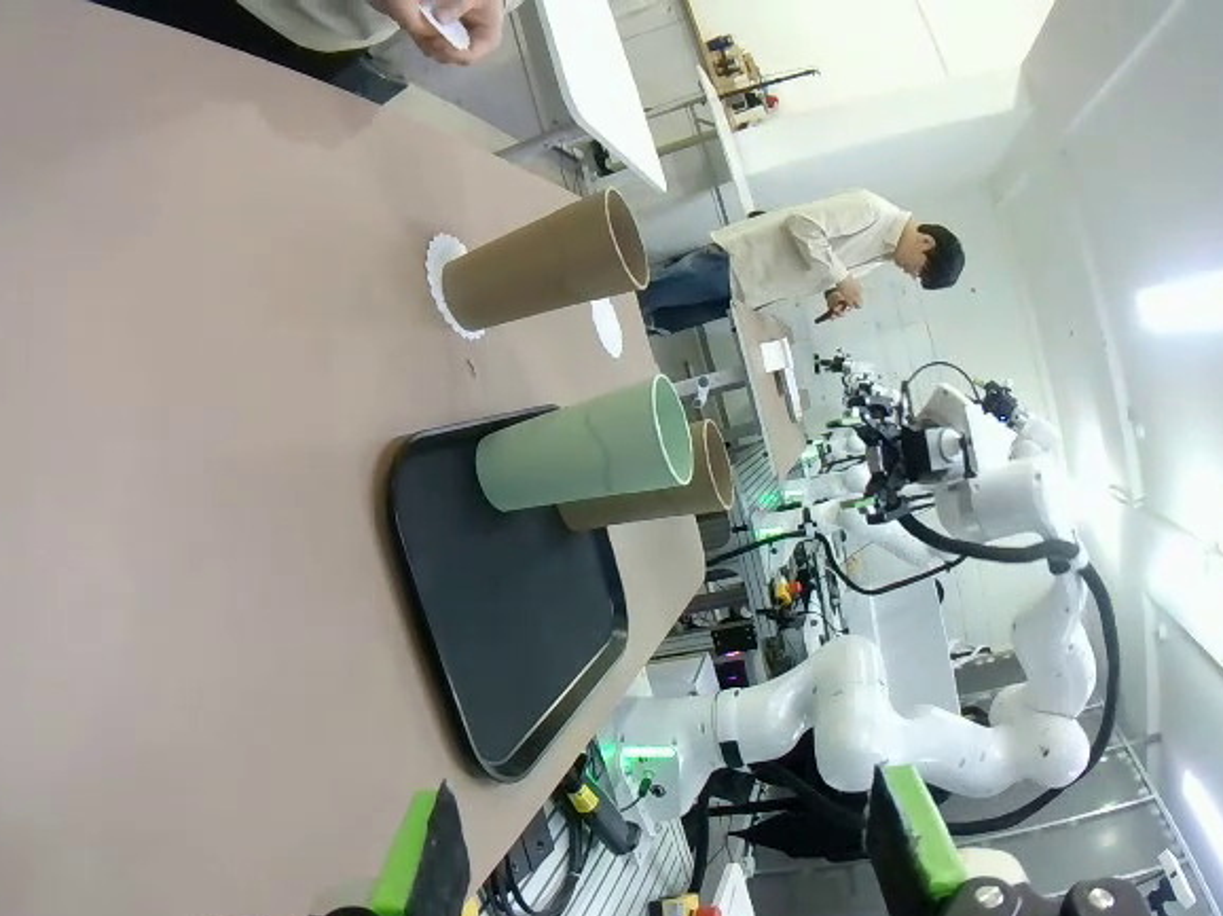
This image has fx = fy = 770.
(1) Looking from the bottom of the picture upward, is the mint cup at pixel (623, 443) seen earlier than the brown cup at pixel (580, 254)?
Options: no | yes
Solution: yes
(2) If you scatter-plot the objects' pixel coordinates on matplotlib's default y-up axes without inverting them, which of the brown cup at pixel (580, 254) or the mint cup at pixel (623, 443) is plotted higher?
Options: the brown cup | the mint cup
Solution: the mint cup
